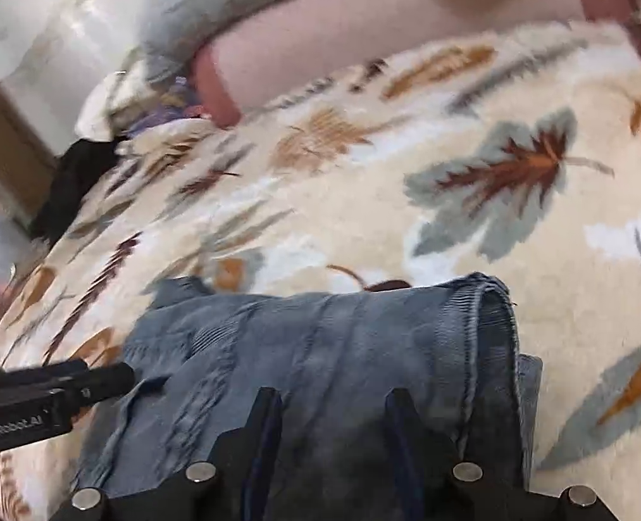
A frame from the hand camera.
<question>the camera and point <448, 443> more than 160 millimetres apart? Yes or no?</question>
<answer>No</answer>
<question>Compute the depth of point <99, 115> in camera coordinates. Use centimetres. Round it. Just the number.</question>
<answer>76</answer>
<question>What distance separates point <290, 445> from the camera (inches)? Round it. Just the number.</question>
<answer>5</answer>
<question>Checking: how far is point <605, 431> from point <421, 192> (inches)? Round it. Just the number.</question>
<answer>8</answer>
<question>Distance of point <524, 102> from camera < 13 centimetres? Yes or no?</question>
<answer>No</answer>
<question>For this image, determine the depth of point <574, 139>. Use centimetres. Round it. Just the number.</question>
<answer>23</answer>
